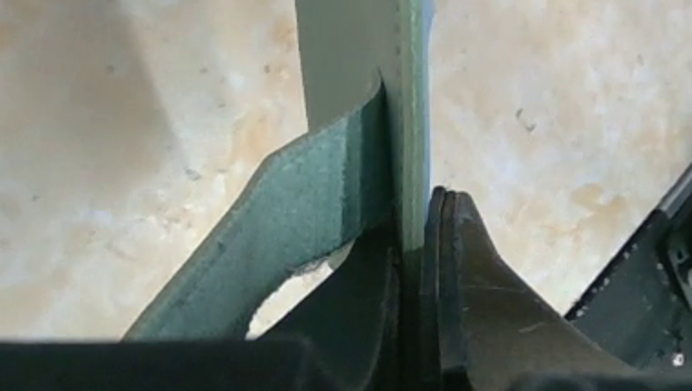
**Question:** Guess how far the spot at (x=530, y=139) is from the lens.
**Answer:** Maybe 420mm.

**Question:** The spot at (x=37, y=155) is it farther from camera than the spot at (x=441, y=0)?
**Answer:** no

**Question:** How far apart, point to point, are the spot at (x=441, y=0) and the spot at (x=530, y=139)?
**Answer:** Straight line: 93mm.

